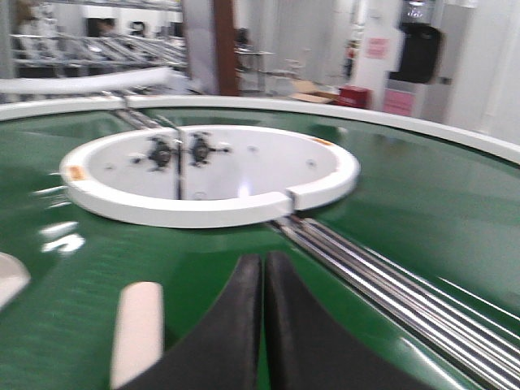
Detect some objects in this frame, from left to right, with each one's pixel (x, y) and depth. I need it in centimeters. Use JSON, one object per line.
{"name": "beige rounded stick", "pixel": [15, 276], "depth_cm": 50.7}
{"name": "beige rounded stick", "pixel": [138, 339], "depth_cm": 35.6}
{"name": "metal rail", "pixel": [492, 361], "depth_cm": 42.8}

